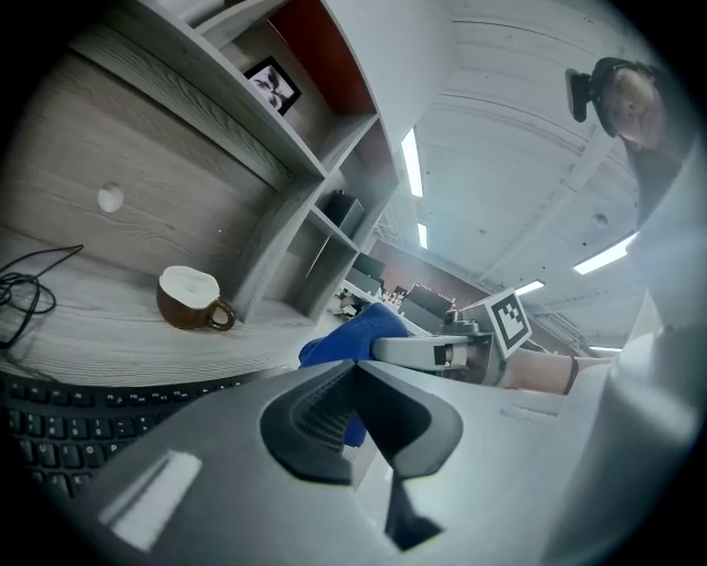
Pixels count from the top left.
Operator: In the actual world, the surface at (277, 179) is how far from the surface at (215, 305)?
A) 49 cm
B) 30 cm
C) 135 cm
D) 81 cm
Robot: B
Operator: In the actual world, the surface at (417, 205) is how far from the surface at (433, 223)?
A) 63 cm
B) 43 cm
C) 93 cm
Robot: A
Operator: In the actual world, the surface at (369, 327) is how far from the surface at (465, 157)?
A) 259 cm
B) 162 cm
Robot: A
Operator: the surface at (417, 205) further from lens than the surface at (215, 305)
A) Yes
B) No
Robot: A
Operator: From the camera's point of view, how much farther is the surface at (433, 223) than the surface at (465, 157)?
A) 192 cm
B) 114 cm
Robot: A
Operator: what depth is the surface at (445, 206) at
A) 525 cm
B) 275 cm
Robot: B
